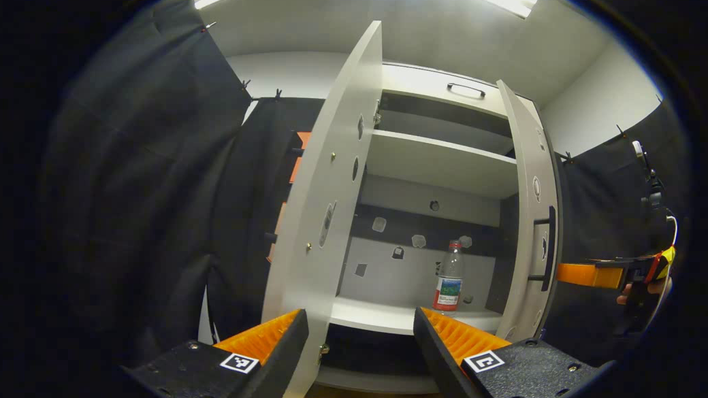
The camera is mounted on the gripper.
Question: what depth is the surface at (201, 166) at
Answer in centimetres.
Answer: Roughly 86.1 cm.

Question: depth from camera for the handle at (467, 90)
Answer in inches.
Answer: Looks like 18.4 in.

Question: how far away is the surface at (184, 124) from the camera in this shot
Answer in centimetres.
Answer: About 67.7 cm.

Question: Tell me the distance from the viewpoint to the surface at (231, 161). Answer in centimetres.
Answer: About 108.1 cm.

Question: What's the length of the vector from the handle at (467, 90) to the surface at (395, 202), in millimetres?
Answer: Somewhere around 436 mm.

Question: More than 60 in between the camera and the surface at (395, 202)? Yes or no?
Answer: No

